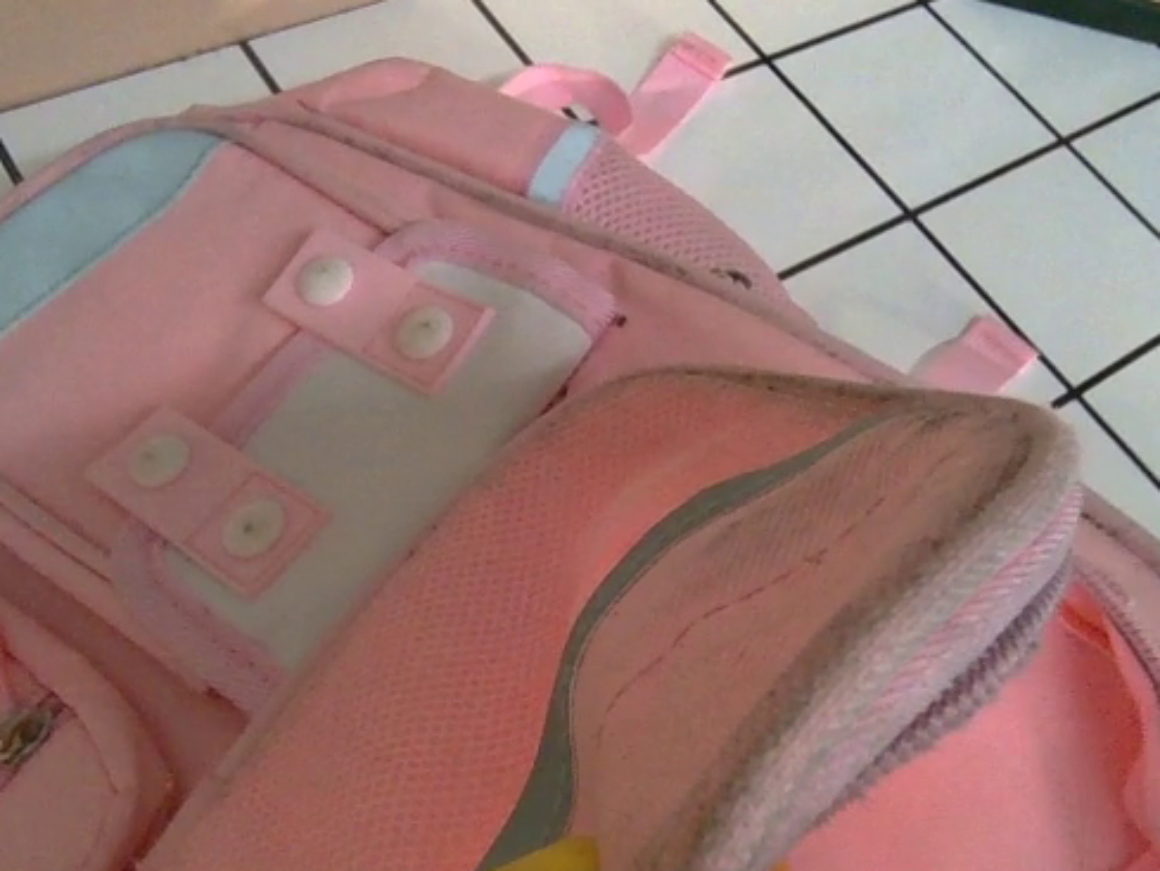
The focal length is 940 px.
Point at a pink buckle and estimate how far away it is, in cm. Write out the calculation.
Position in the image: (200, 492)
Edge pixels: (172, 542), (238, 452)
Apparent size = sqrt((238 - 172)^2 + (542 - 452)^2) = 112 px
Physical size: about 2.8 cm
Distance from the camera = focal length * physical size / apparent size = 940 * 2.8 / 112 = 23.5 cm
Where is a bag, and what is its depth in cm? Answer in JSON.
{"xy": [375, 509], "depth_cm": 23.8}
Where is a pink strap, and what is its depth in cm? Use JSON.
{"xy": [985, 357], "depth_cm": 36.3}
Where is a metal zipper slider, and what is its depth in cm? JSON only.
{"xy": [10, 736], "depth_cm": 23.9}
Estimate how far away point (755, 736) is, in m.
0.07
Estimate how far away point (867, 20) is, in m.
0.44
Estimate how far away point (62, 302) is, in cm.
26.8
